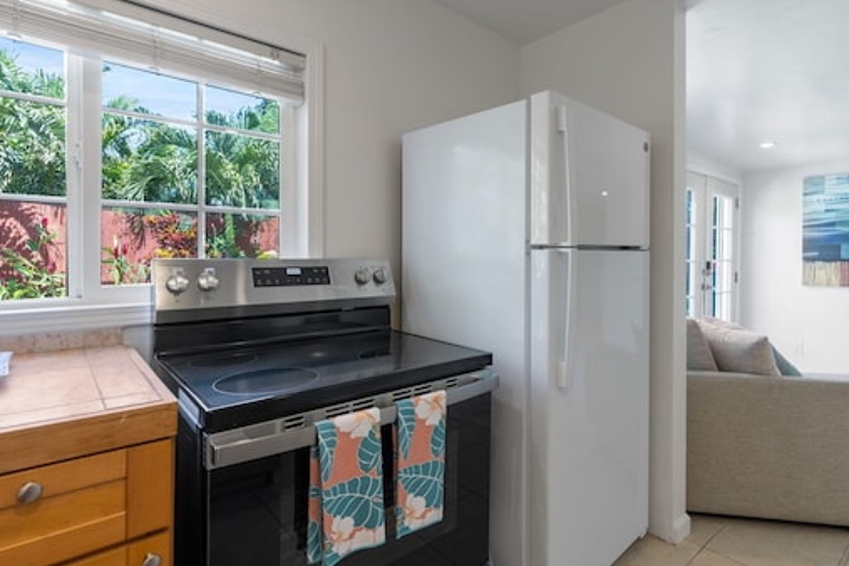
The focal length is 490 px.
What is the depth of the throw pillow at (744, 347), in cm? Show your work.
Edges: (697, 320), (781, 374)
True size ≈ 47.6 cm
Size in pixels = √((781 − 697)² + (374 − 320)²) = 100 px
Depth = focal length × true size / size in pixels = 490 × 47.6 / 100 = 233.2 cm
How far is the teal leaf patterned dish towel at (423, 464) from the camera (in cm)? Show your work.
Edges: (421, 395), (418, 531)
True size ≈ 34.5 cm
Size in pixels = √((421 − 418)² + (531 − 395)²) = 136 px
Depth = focal length × true size / size in pixels = 490 × 34.5 / 136 = 124.3 cm
